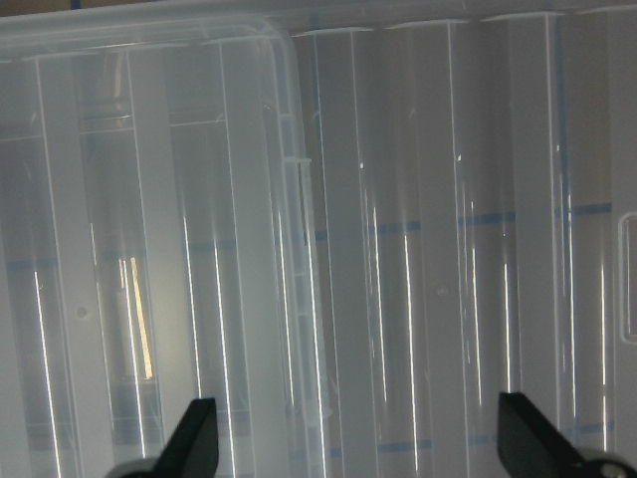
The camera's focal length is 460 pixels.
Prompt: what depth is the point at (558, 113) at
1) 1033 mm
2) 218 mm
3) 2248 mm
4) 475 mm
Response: 4) 475 mm

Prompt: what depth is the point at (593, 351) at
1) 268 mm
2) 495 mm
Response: 2) 495 mm

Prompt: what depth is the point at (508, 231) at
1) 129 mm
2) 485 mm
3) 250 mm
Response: 2) 485 mm

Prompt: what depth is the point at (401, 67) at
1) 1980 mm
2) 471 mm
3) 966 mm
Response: 2) 471 mm

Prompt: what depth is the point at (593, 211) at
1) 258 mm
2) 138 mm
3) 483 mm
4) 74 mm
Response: 3) 483 mm

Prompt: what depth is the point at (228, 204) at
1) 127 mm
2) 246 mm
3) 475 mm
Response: 3) 475 mm

